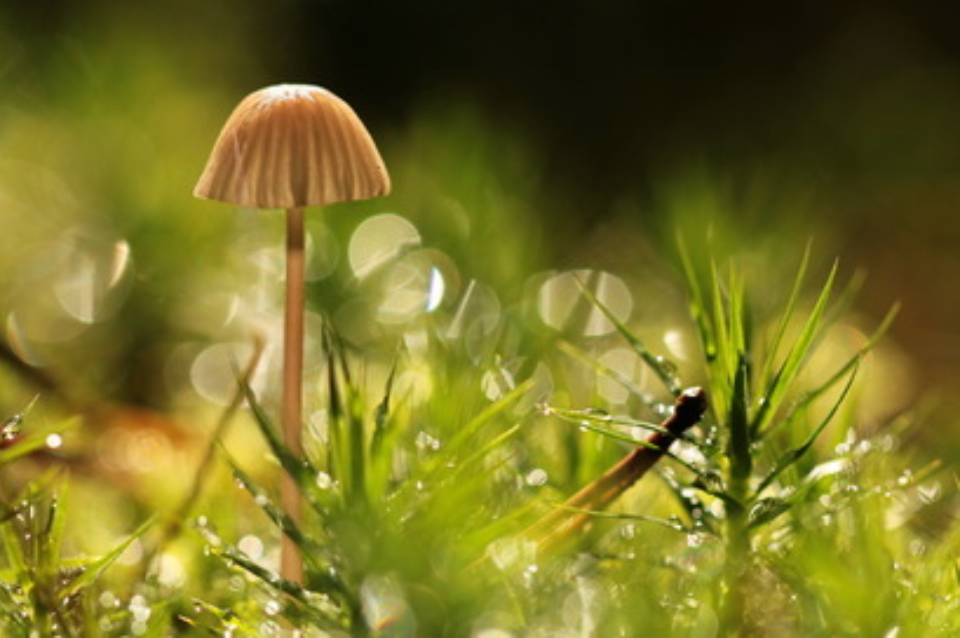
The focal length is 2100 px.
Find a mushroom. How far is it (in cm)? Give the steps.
Location: (294, 179)
Edges: (289, 578), (294, 85)
Apparent span = √((294 - 289)² + (578 - 85)²) = 493 px
Real span ≈ 3.0 cm
Distance = focal length · real span / apparent span = 2100 · 3.0 / 493 = 12.8 cm
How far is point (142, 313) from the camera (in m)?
0.159
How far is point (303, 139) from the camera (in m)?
0.127
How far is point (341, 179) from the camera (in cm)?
12.8
